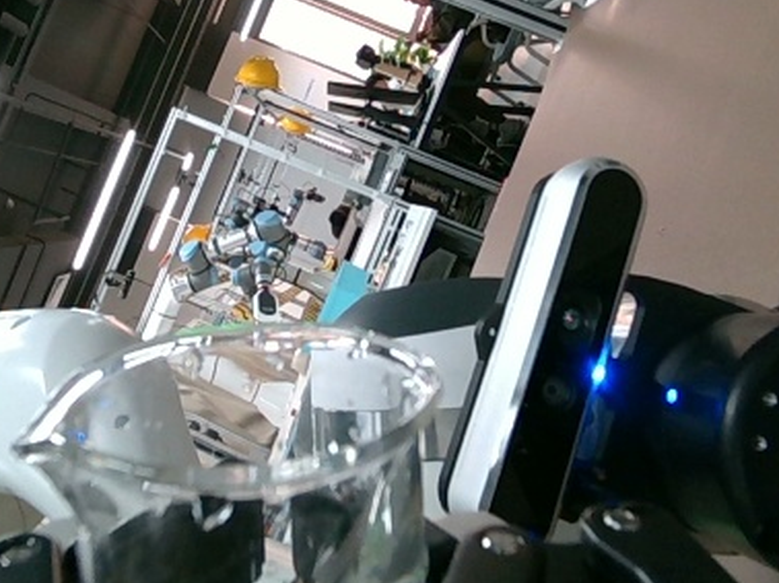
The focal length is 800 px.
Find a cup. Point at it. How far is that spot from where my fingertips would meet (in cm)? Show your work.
Where the fingertips would meet: at (283, 464), depth ≈ 16.4 cm
Cup: at (233, 468), depth ≈ 9.9 cm
Ahead = object depth - fingertip depth = 9.9 - 16.4 = -6.5 cm
Right of the fingertips ≈ -0.2 cm
Down from the fingertips ≈ -2.3 cm
Straight-line distance = √(ahead² + right² + down²) = √((-6.5)² + (-0.2)² + (-2.3)²) = 6.9 cm
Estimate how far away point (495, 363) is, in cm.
21.2
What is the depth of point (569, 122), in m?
1.118
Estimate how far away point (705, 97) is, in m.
0.699
